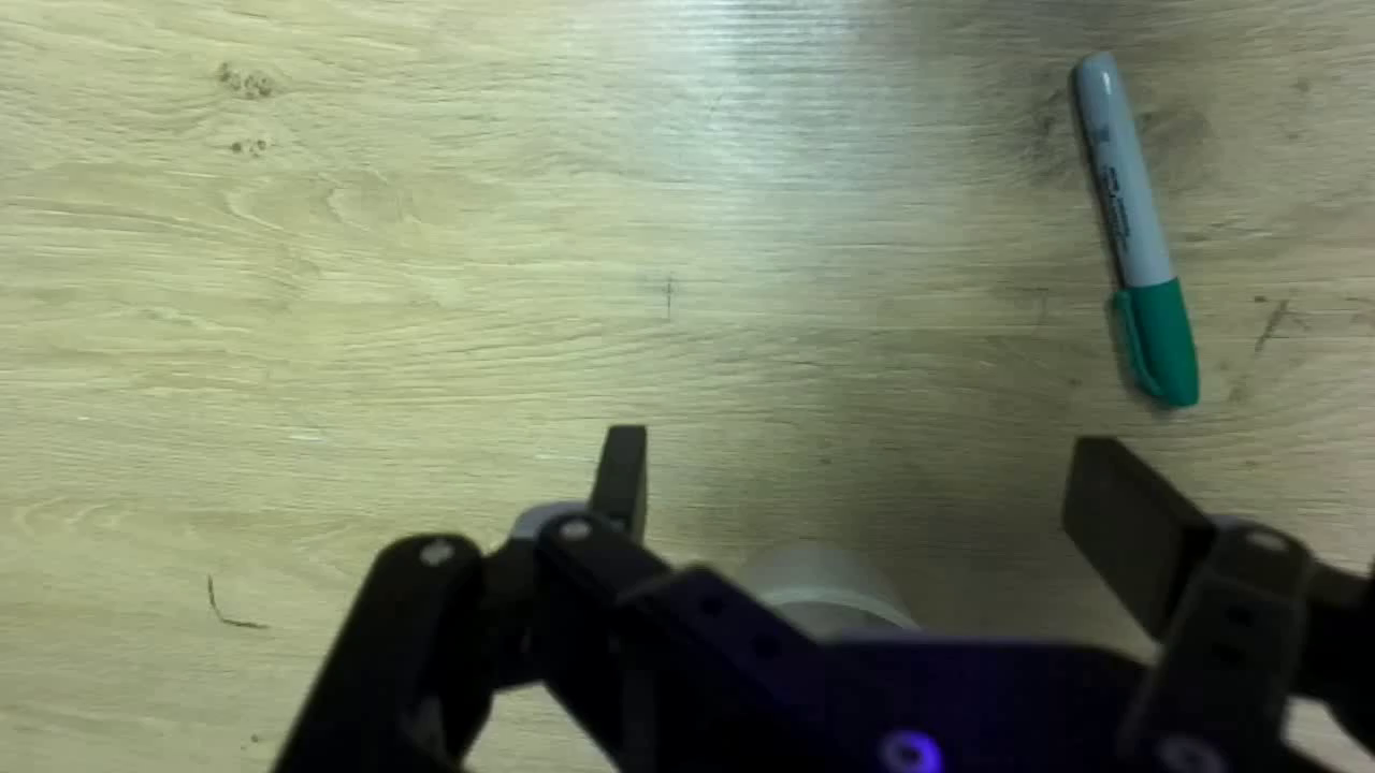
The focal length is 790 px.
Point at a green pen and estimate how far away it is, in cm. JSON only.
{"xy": [1137, 231], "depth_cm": 28.8}
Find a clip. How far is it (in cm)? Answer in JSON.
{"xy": [1133, 341], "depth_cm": 30.2}
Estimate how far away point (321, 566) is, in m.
0.390
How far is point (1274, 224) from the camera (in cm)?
29.6
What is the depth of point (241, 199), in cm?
34.7
